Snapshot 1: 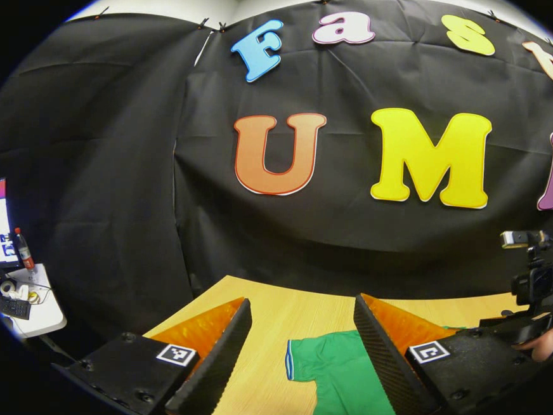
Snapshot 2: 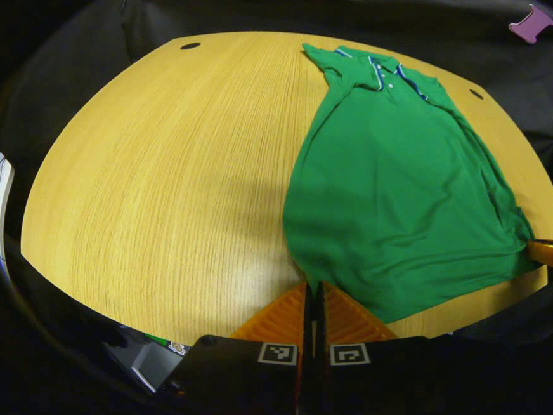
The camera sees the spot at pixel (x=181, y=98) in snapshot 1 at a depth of 64 centimeters.
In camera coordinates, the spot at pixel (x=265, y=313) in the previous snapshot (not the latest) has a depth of 41 centimeters.
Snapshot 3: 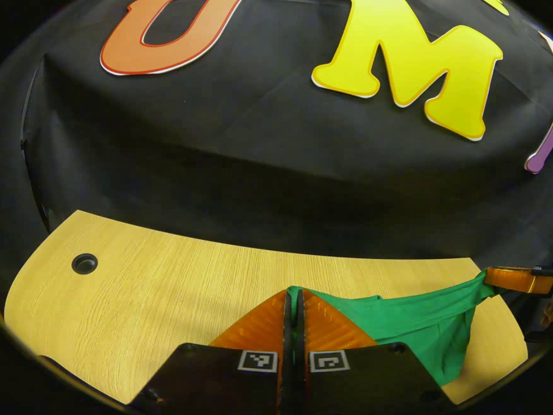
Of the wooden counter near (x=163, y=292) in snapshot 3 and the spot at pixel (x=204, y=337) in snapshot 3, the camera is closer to the spot at pixel (x=204, y=337) in snapshot 3.
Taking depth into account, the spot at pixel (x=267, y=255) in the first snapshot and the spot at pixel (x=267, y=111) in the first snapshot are 53 centimeters apart.
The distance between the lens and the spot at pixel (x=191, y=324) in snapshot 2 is 13 centimeters.
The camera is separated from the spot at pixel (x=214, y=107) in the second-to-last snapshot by 20 centimeters.
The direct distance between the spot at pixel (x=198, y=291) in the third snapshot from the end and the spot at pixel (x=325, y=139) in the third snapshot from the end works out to 86 centimeters.
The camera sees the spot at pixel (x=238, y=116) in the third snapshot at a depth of 25 centimeters.
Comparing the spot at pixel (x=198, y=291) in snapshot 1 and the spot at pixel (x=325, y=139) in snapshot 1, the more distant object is the spot at pixel (x=198, y=291) in snapshot 1.
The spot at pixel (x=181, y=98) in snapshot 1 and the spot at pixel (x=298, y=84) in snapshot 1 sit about 48 centimeters from each other.
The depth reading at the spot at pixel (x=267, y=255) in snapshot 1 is 64 centimeters.
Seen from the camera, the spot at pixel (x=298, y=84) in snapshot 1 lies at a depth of 51 centimeters.
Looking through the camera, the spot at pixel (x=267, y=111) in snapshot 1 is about 56 centimeters away.
